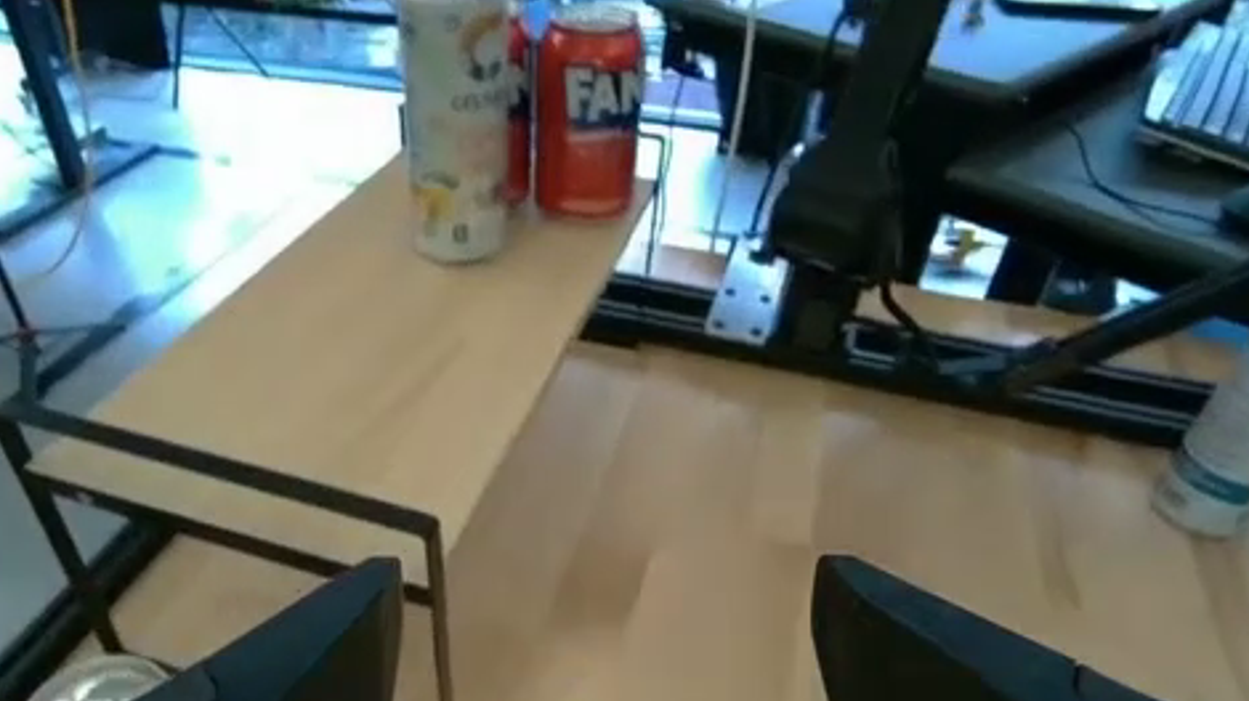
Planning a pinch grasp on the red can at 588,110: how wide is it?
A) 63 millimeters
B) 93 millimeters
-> A
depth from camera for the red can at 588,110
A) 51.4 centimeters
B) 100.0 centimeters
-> A
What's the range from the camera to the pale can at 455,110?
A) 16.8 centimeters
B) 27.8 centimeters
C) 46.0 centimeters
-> C
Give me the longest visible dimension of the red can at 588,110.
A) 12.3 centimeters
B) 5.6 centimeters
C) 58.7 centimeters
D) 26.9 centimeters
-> A
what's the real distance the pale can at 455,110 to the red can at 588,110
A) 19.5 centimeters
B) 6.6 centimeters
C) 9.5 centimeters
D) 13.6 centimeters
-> C
